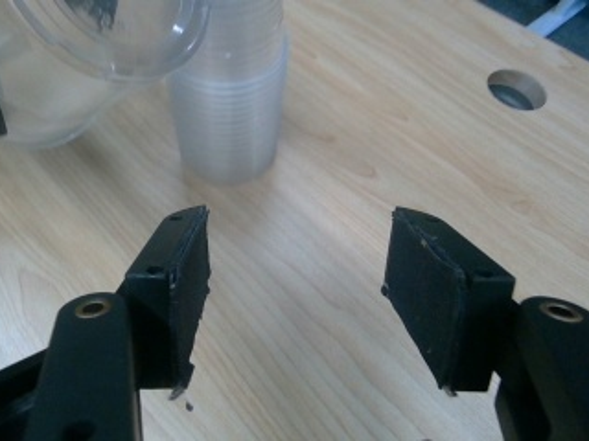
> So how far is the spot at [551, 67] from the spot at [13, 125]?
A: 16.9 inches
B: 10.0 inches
A
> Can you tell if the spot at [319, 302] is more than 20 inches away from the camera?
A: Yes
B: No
B
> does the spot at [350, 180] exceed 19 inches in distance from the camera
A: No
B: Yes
A
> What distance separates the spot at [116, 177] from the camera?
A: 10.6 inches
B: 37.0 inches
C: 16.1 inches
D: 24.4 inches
A
